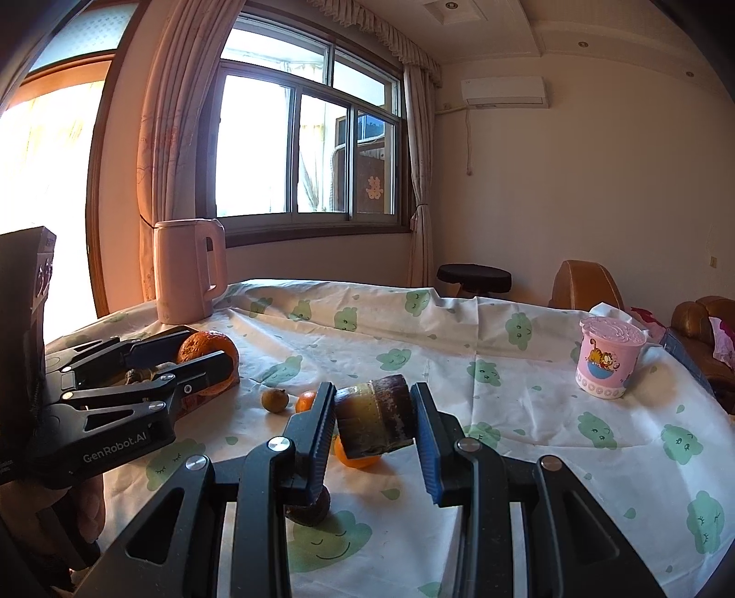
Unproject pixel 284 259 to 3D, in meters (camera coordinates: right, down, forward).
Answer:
(-0.489, -0.325, 1.517)

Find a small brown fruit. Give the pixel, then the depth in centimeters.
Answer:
[275, 399], 26.4 centimeters

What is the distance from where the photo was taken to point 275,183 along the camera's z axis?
1.47 meters

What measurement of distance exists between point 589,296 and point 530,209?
1359mm

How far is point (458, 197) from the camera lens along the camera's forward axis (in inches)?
93.84

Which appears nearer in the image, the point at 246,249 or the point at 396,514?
the point at 396,514

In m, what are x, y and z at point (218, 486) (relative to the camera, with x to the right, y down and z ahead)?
(-0.044, 0.049, 0.062)

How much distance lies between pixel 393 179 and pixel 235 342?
2242 millimetres

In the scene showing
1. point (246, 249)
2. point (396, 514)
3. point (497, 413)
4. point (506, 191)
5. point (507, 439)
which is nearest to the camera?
point (396, 514)

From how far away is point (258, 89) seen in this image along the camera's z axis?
45.16 inches

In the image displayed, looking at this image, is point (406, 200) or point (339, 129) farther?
point (406, 200)

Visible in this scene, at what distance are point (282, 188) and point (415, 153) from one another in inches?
49.31

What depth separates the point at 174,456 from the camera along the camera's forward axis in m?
0.18

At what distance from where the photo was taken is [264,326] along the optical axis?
0.48m

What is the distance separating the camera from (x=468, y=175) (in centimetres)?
226.2

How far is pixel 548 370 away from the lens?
339 mm

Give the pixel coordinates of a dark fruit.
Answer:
(313, 509)

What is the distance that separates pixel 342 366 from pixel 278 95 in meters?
1.75

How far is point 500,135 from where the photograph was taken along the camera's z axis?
1948 mm
